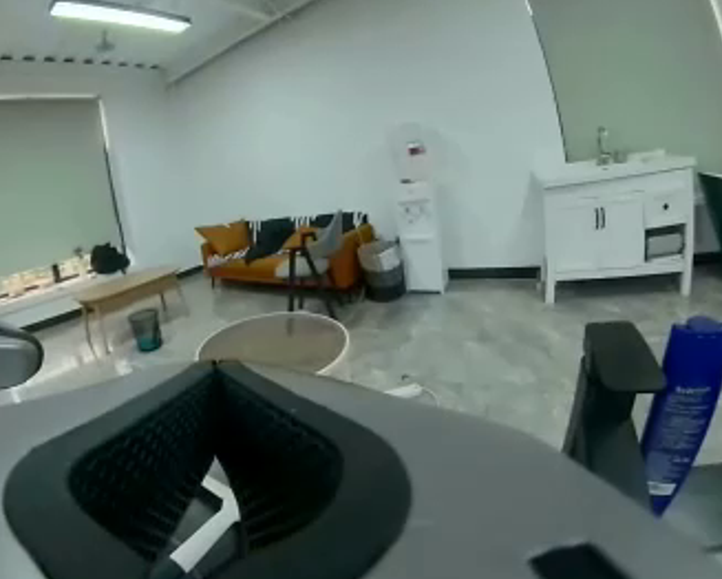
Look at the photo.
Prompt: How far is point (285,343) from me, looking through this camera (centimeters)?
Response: 159.9 cm.

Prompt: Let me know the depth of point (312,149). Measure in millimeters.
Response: 3023 mm.

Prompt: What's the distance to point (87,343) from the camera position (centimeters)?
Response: 215.0 cm.

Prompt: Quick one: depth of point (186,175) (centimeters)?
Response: 369.9 cm.

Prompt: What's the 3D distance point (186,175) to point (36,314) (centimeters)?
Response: 250.8 cm.

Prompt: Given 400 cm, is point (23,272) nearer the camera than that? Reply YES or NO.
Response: YES.

